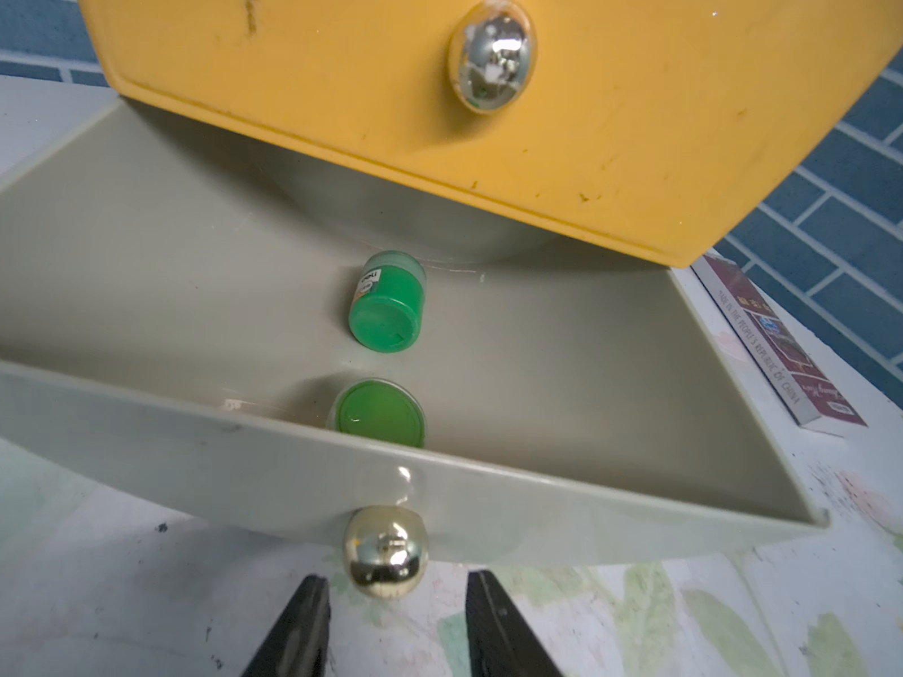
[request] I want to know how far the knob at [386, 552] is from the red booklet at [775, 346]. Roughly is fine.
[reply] 42 cm
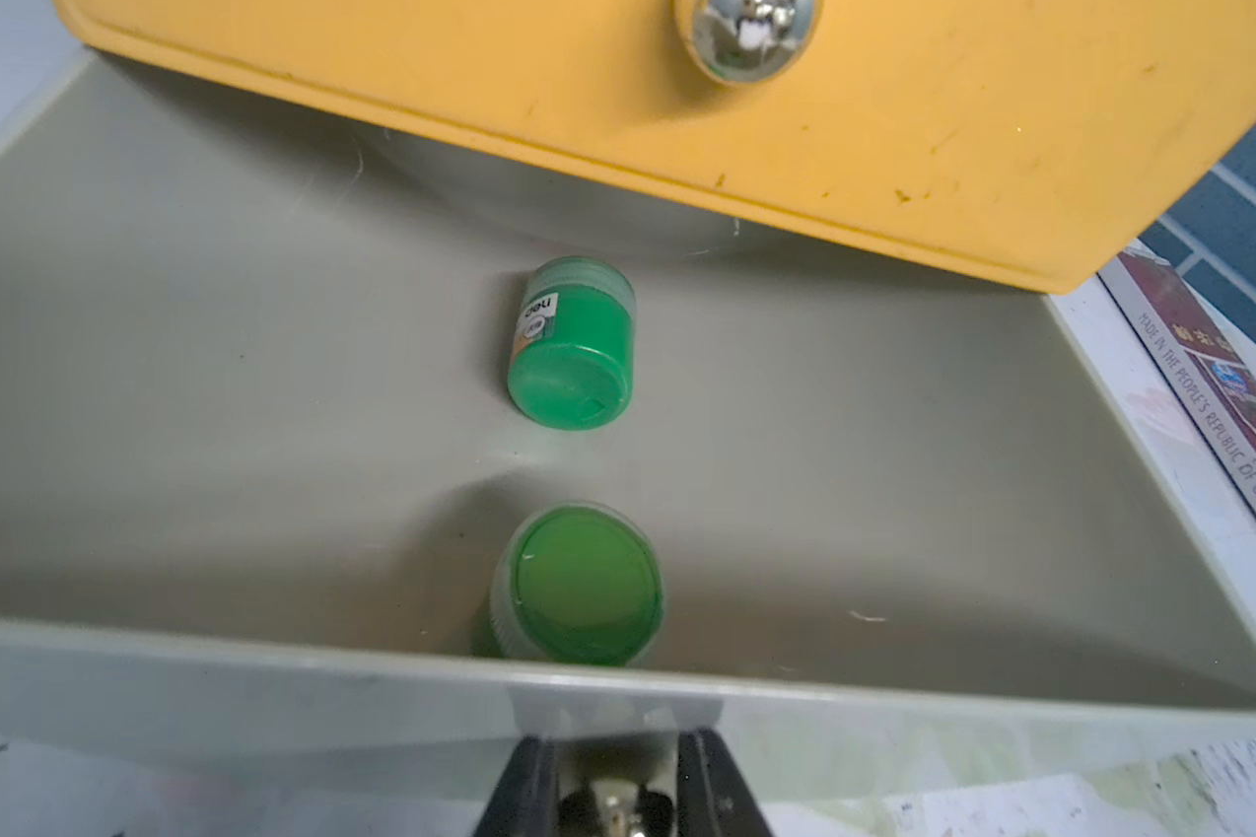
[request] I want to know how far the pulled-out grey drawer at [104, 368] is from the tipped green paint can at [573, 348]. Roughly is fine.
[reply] 9 cm
